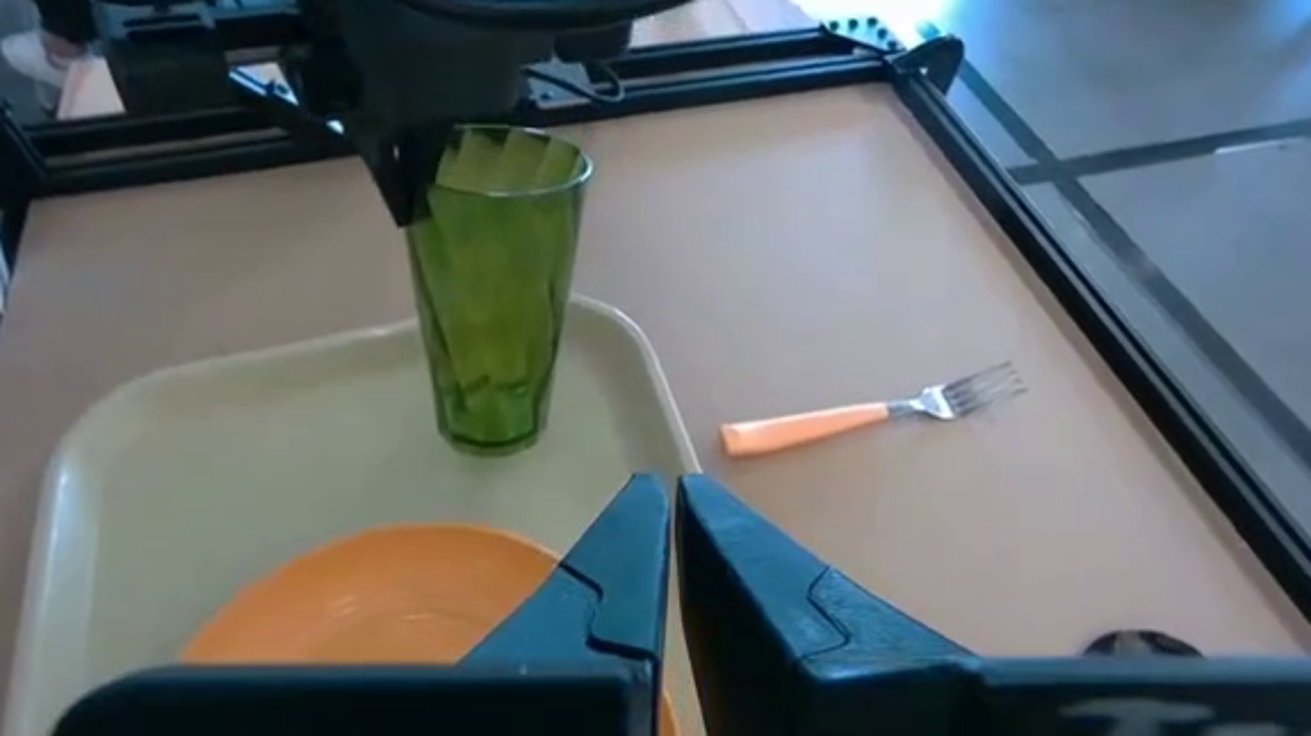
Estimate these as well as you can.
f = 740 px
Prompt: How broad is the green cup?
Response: Around 7.6 centimeters

